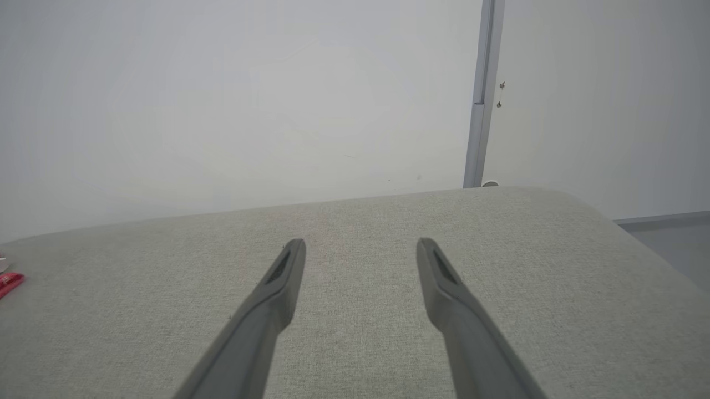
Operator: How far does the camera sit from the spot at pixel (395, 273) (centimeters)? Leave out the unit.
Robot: 27.5
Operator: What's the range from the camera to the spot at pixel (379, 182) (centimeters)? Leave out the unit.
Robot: 57.4
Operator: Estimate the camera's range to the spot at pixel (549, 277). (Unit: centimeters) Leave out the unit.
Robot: 25.7
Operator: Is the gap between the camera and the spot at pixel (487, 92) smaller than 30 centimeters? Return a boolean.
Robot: False
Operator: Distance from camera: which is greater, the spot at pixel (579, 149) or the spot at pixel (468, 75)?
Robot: spot at pixel (579, 149)
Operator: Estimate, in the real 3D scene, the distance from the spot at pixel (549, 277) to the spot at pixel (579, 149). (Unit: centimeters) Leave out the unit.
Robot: 48.0
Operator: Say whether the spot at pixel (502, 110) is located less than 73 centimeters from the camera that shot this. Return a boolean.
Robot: True
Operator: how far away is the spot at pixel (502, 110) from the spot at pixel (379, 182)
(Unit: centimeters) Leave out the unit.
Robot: 28.5
